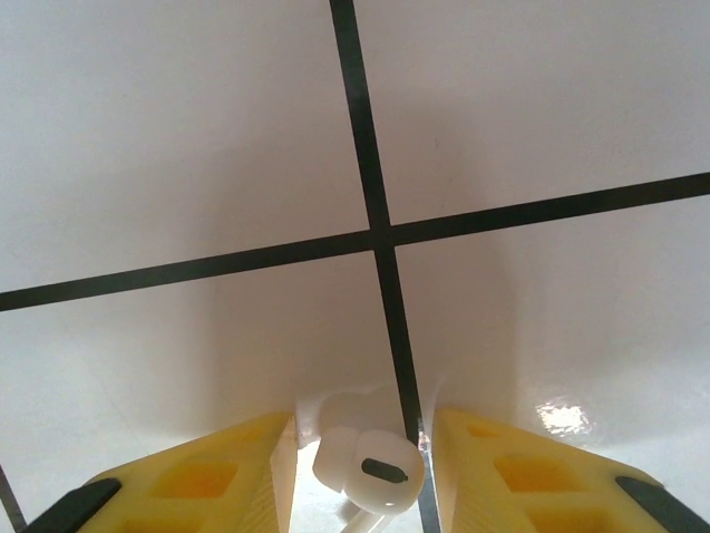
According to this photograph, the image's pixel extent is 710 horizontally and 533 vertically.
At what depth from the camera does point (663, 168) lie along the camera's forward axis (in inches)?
3.05

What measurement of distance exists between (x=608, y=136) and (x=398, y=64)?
39mm

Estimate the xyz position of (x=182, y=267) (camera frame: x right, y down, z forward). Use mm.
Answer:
(-35, 0, 88)

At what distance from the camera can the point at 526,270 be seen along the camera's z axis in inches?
3.29

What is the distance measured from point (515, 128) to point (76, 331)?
3.82 inches

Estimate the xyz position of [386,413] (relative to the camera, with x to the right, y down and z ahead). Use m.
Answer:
(0.007, 0.031, 0.092)

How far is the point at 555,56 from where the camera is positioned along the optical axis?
7.4cm

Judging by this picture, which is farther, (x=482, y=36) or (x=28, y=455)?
(x=28, y=455)

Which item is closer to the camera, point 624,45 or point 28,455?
point 624,45

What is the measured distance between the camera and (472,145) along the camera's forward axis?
0.079m

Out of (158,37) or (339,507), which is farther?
(339,507)

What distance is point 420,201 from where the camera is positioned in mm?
82

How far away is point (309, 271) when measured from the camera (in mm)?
86

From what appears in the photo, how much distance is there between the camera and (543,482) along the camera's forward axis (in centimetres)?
7.0

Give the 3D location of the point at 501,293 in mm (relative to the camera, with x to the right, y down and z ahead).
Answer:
(28, 5, 85)

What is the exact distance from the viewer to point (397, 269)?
85 mm

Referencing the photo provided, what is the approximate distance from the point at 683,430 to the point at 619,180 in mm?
55

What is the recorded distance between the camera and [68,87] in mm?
81

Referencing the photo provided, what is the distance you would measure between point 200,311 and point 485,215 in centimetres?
6.0
